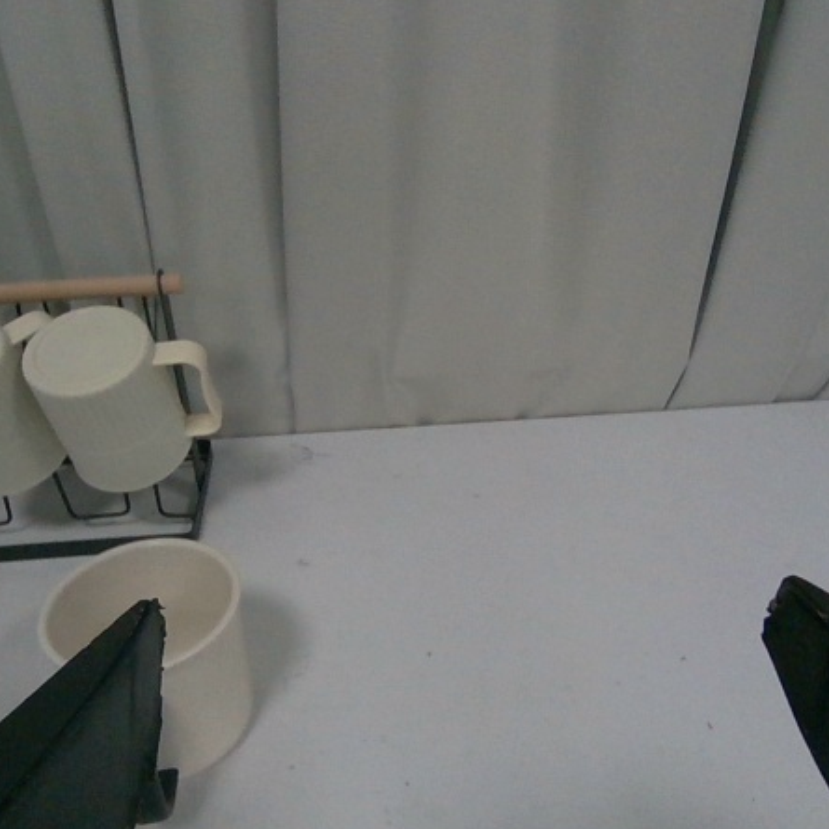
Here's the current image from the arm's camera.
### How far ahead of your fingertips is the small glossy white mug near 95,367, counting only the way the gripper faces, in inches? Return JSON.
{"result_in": 12.2}

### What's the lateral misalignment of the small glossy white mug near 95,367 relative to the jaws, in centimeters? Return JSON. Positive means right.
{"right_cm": -16.9}

